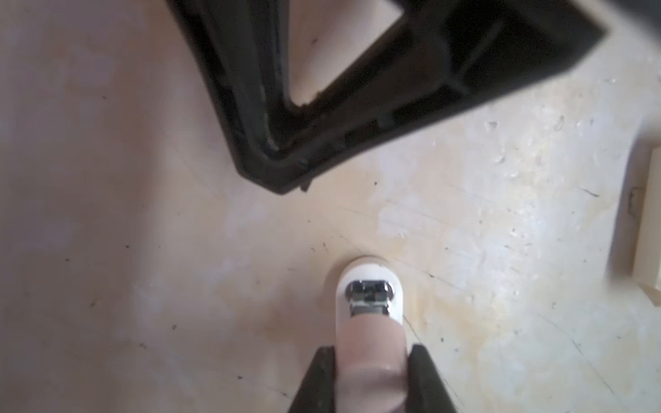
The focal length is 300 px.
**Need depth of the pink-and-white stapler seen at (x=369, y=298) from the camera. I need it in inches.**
The camera is 4.2 inches from the pink-and-white stapler seen at (x=369, y=298).

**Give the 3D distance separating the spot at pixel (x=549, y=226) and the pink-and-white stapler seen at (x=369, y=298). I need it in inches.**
Roughly 3.3 inches in a straight line.

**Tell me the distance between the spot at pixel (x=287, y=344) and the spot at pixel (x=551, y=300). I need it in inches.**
Roughly 4.7 inches.

